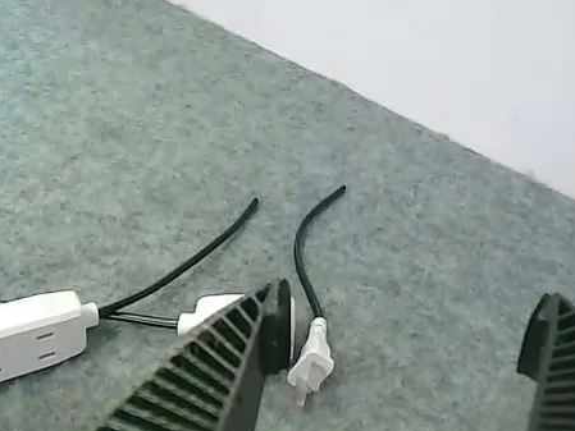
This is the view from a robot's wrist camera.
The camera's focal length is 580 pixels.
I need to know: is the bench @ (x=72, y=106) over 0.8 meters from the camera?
Nope.
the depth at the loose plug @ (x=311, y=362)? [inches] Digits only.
11.1
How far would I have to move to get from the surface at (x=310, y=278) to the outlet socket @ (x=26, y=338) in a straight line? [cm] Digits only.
14.4
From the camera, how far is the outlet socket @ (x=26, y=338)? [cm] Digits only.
27.0
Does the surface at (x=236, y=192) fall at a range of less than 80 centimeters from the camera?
Yep.
